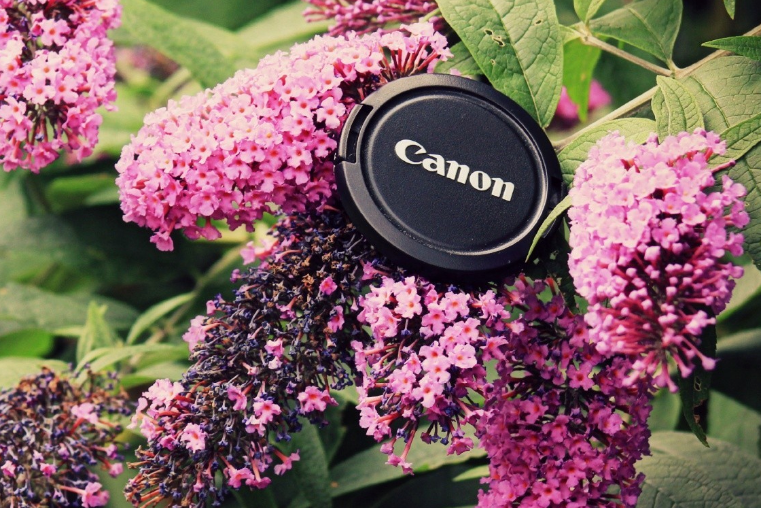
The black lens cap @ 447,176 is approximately 6 cm in width.
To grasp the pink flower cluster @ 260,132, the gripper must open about 4 cm.
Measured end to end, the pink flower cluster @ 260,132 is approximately 10 cm.
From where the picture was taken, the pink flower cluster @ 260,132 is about 37 cm away.
